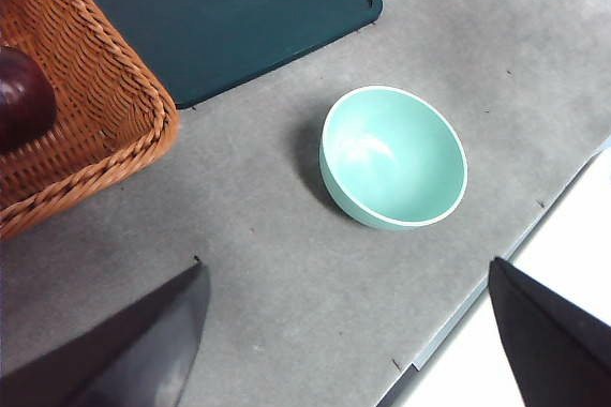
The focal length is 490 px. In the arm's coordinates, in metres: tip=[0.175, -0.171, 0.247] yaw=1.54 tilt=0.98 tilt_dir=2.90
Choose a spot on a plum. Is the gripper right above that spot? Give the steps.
Plum: at (21, 98)
Where the gripper would land: (242, 399)
Error right in the image ≈ -0.153 m
Error up in the image ≈ 0.141 m
Image right, in the arm's axes = (cos(yaw), sin(yaw)) = (cos(1.54), sin(1.54)) = (0.031, 1.000)
Image up, in the arm's axes = (-sin(yaw), cos(yaw)) = (-1.000, 0.031)
Move = error right · image right + error up · image up = -0.153 · (0.031, 1.000) + 0.141 · (-1.000, 0.031) = (-0.146, -0.149) m
New position = tip + move = (0.175, -0.171) + (-0.146, -0.149) = (0.029, -0.320) m
Length of the move = √((-0.146)² + (-0.149)²) = 0.209 m
Lined up (within 0.02 m)? 0.209 ≥ 0.02, so no
